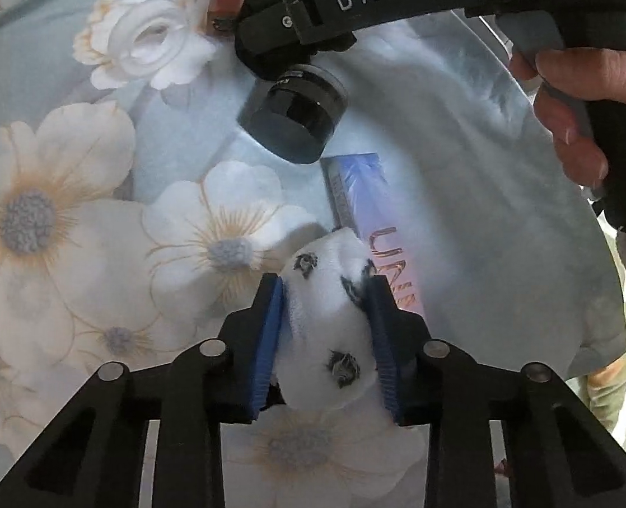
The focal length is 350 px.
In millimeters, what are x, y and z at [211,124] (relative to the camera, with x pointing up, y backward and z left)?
(56, -139, 45)

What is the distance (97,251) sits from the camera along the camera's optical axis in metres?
0.116

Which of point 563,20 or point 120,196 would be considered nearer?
point 563,20

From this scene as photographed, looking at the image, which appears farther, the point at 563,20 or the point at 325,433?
the point at 325,433

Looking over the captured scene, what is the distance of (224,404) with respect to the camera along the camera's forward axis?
69 millimetres

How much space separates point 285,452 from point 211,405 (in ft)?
0.272

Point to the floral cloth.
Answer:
(45, 201)

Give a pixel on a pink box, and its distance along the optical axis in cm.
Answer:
(374, 219), 15.1 cm

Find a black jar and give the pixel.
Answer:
[293, 121]

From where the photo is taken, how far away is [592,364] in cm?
18.3

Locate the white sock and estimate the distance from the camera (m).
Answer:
[322,330], 0.102 m

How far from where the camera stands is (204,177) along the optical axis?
134 mm

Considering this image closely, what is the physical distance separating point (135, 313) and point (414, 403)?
0.103m

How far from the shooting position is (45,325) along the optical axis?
106 millimetres

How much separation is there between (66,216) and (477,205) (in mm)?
199

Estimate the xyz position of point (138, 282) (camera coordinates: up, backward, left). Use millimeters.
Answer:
(-13, -120, 67)

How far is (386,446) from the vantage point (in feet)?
0.465

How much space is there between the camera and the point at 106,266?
0.116 metres

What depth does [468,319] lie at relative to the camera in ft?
0.526

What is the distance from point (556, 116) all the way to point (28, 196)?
0.205 metres

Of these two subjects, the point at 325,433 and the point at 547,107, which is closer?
the point at 547,107
